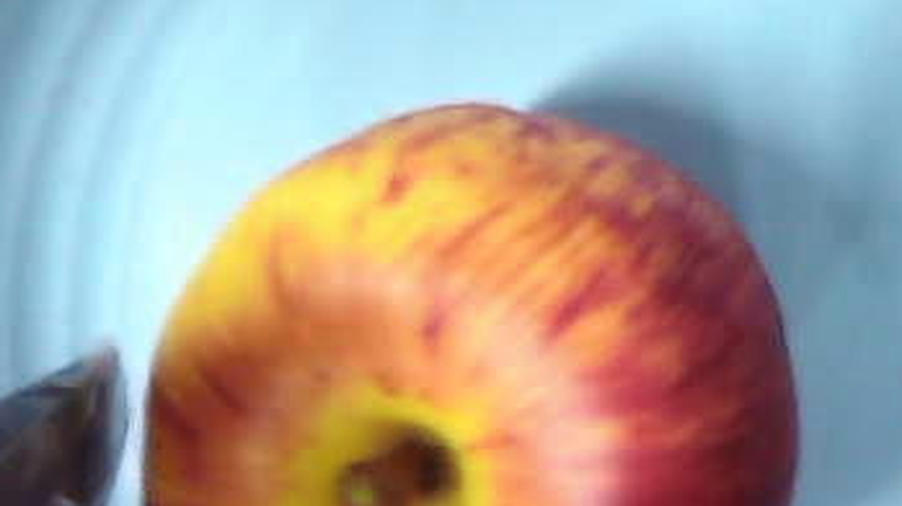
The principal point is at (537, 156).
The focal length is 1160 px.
**What are the components, in inches, of the vector that starts at the fingertips and ends at the apple? Use camera axes x right, y down, z forward.**
(-0.2, -0.1, -1.2)

